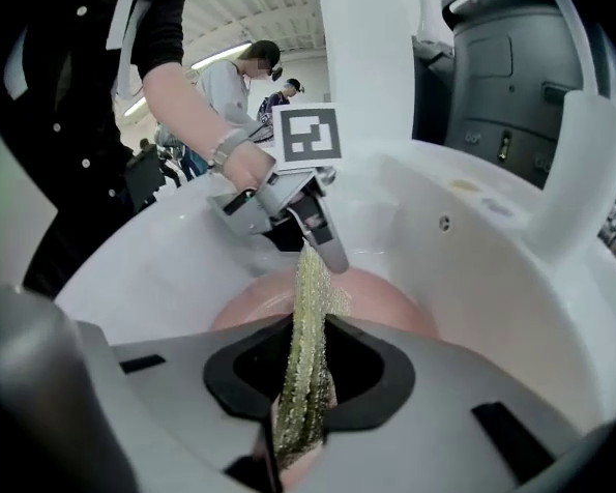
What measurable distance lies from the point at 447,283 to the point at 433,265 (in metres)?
0.03

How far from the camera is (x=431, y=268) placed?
16.1cm

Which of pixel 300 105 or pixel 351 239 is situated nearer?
pixel 300 105

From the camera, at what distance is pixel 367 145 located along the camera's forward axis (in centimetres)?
36.5

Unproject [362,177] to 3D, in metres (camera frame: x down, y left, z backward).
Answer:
(-0.157, -0.125, -0.325)

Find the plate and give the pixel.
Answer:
(383, 300)

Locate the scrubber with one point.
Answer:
(305,363)

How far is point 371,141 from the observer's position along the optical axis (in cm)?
38.3

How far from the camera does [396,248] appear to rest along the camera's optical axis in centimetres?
24.2

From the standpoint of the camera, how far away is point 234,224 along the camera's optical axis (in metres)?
0.16

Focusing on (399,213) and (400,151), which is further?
(400,151)

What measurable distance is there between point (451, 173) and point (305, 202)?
0.23 meters

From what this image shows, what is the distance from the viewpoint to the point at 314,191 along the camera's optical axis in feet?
0.47

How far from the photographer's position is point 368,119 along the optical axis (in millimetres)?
354

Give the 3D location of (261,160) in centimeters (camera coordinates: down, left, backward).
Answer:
(-9.7, 5.3, -15.8)

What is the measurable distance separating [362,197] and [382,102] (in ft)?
1.16

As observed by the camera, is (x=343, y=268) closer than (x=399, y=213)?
Yes

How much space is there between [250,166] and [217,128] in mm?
74

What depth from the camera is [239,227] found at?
16.3 cm
